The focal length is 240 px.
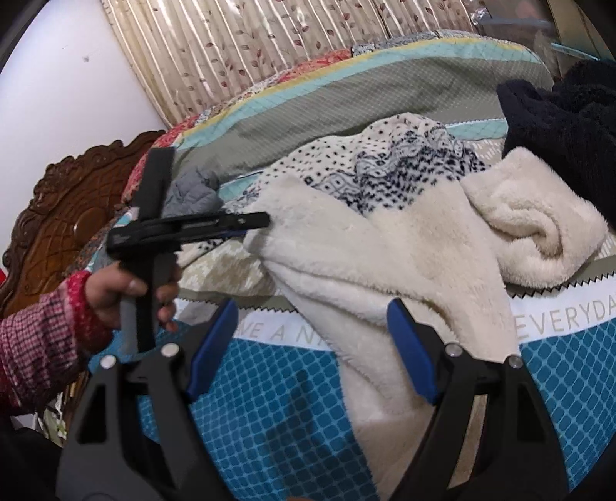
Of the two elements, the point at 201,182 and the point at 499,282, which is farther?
the point at 201,182

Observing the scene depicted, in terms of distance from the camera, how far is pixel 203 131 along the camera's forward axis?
80.5 cm

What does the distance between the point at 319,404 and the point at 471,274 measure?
146 millimetres

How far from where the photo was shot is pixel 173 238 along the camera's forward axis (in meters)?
0.181

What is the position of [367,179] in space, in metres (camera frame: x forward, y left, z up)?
(0.274, -0.067, 0.082)

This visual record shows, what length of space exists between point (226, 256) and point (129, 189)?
2.881 feet

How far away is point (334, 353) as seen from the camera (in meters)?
0.180

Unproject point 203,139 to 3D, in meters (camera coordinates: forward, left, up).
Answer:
(0.800, 0.428, 0.423)

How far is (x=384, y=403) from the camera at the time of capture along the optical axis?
123 millimetres

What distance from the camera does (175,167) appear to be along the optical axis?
2.633 feet

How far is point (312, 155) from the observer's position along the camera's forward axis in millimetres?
455

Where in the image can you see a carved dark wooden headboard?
(58, 216)

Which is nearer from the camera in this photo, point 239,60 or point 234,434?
point 234,434

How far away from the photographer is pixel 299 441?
13.2cm

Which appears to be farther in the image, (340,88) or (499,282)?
(340,88)

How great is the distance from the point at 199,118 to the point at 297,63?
632 millimetres

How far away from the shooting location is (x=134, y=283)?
0.564 ft

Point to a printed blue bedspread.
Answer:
(270, 405)

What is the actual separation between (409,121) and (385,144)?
6.4cm
